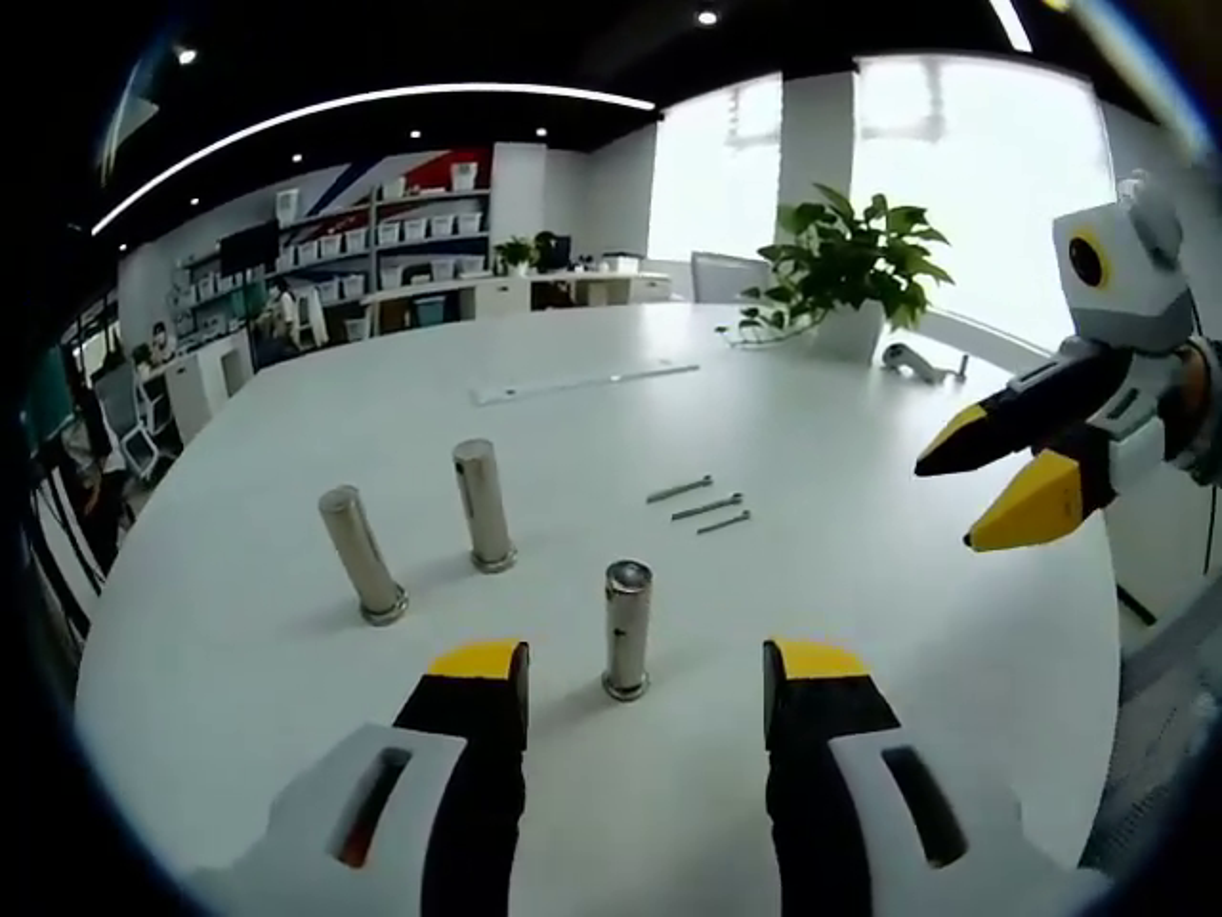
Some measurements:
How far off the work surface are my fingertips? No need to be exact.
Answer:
Around 0.04 m.
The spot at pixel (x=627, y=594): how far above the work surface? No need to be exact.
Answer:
Around 0.06 m.
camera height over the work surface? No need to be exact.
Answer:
Around 0.15 m.
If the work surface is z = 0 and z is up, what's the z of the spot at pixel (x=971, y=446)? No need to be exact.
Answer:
Around 0.09 m.
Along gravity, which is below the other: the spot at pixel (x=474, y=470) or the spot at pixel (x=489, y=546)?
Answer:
The spot at pixel (x=489, y=546).
